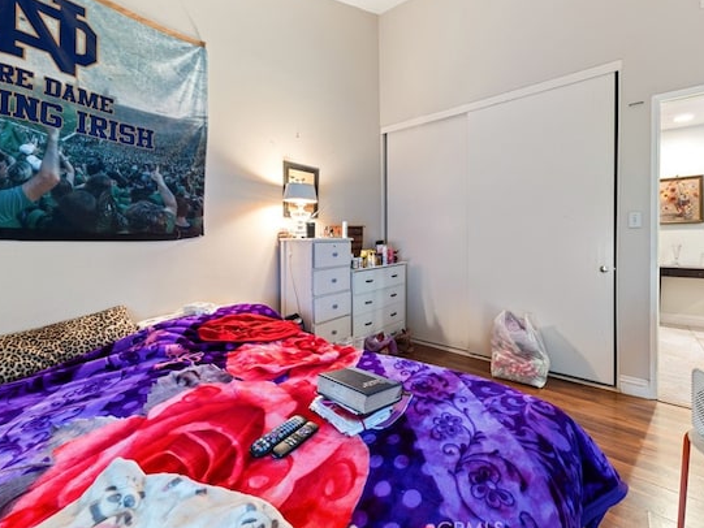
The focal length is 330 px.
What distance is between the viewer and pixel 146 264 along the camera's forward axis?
216 cm

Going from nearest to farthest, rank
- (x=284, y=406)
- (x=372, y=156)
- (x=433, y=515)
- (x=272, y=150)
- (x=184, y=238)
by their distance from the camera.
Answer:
(x=433, y=515)
(x=284, y=406)
(x=184, y=238)
(x=272, y=150)
(x=372, y=156)

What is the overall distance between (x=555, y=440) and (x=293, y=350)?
1.15 metres

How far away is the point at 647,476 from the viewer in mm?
1469

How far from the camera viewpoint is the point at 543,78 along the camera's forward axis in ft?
8.36

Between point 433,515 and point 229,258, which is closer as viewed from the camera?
point 433,515

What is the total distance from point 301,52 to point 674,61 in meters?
2.85

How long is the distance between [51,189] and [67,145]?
0.25m

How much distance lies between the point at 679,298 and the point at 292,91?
5.19m

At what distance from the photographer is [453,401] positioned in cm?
106

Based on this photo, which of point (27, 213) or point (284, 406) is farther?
point (27, 213)

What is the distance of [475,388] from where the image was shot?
1147mm

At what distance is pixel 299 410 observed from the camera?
3.48ft

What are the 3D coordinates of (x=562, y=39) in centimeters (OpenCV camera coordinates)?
(167, -177, 245)

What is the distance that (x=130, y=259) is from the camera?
210cm

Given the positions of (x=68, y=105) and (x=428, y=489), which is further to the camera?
(x=68, y=105)

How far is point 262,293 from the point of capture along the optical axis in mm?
2753

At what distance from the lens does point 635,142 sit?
215cm

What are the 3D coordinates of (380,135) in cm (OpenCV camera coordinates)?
(35, -148, 374)

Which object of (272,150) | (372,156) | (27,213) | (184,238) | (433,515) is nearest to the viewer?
(433,515)

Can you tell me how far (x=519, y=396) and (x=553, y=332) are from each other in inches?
72.3

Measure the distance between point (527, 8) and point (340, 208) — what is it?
2.35 m

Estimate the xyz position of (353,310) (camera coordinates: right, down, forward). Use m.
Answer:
(0.03, 0.41, 2.89)
